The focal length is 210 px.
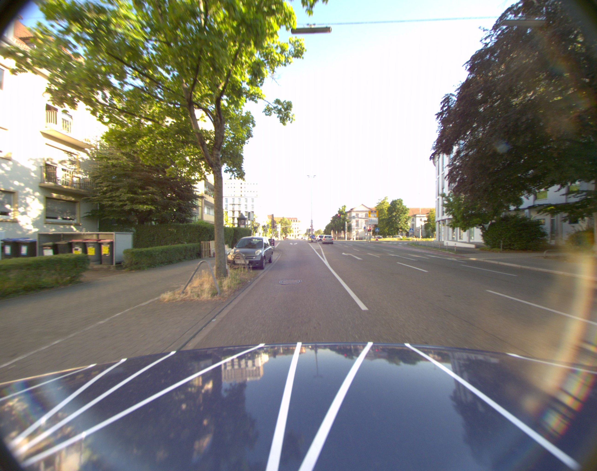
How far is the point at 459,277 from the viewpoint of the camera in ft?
27.4

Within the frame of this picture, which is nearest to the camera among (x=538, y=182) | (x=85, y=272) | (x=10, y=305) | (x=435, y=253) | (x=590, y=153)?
(x=10, y=305)

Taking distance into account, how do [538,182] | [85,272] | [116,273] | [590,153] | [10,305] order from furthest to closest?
[538,182] → [590,153] → [116,273] → [85,272] → [10,305]

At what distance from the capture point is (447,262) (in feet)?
43.8

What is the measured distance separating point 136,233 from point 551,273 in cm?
2275

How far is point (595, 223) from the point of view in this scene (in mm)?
10873

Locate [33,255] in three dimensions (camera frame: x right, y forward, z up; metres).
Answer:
(-11.10, 8.74, -0.75)

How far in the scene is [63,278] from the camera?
6.03 meters

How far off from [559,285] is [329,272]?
794 cm

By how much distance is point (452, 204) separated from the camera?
2274 centimetres

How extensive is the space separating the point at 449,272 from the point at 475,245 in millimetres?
20191

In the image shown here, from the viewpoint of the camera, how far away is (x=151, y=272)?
9158mm

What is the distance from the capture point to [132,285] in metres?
6.90

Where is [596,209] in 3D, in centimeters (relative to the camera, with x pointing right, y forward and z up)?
(1473, 1041, 139)

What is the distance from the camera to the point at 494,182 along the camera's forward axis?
12.2m

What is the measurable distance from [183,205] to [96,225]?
602 centimetres

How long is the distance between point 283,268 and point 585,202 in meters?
15.7

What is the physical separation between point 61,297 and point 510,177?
67.7ft

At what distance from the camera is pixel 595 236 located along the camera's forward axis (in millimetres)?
10908

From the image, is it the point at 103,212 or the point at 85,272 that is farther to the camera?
the point at 103,212

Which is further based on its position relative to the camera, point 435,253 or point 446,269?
point 435,253

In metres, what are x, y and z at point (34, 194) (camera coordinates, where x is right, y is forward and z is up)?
(-13.98, 11.05, 2.29)

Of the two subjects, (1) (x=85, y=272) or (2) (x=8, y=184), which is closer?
(1) (x=85, y=272)
